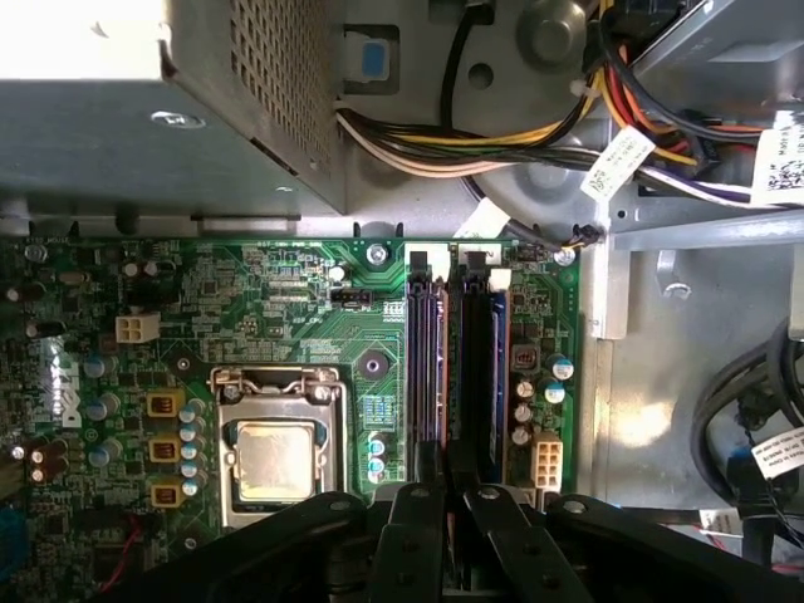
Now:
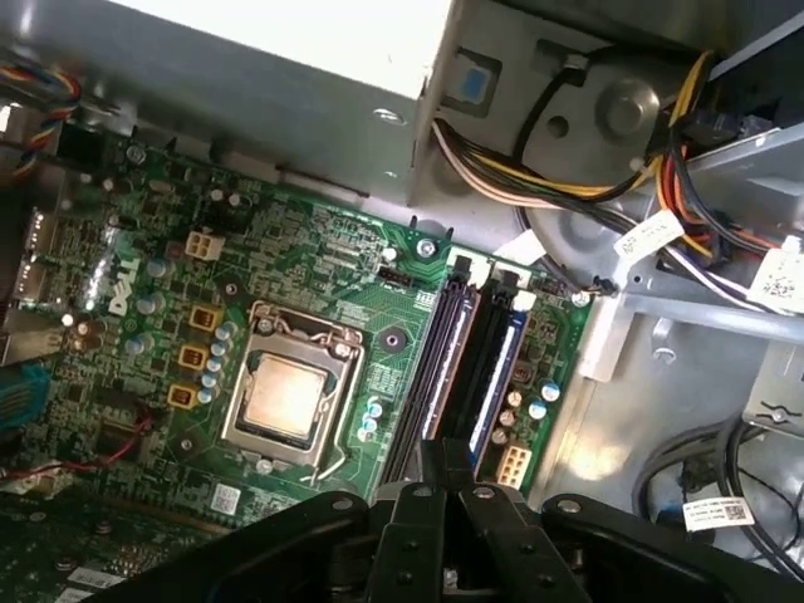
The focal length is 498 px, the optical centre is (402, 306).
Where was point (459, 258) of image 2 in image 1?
[412, 254]
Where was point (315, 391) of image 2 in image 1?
[307, 446]
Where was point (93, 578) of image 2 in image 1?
out of view
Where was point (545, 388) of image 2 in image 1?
[556, 366]
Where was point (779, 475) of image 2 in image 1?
out of view
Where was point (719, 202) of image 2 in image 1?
[683, 99]
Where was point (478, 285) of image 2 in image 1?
[444, 278]
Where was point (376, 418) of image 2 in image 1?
[380, 456]
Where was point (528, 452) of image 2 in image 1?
[559, 443]
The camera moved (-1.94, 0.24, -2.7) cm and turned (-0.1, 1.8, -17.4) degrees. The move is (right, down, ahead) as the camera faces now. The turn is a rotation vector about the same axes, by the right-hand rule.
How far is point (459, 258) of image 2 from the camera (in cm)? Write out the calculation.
In image 1: (412, 254)
Lens distortion: small
With the camera's turn undone = (412, 254) rotated by (0.1, -1.8, 17.4) degrees = (412, 256)
Shift in x = 412 − 459 = -47 px
Pixels from centre = 412 − 402 = 10 px
Depth = (focal length × move right − pixels from centre × move ahead) ÷ shift = (498 × (-1.94) − 10 × (-2.7)) ÷ (-47) = (-966.12 − (-27)) ÷ (-47) = -939.12 ÷ (-47) = 20.0 cm
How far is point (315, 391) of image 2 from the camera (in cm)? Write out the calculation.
In image 1: (307, 446)
Lens distortion: small
With the camera's turn undone = (307, 446) rotated by (0.1, -1.8, 17.4) degrees = (253, 409)
Shift in x = 253 − 315 = -62 px
Pixels from centre = 253 − 402 = -149 px
Depth = (focal length × move right − pixels from centre × move ahead) ÷ shift = (498 × (-1.94) − (-149) × (-2.7)) ÷ (-62) = (-966.12 − 402.3) ÷ (-62) = -1368.42 ÷ (-62) = 22.1 cm
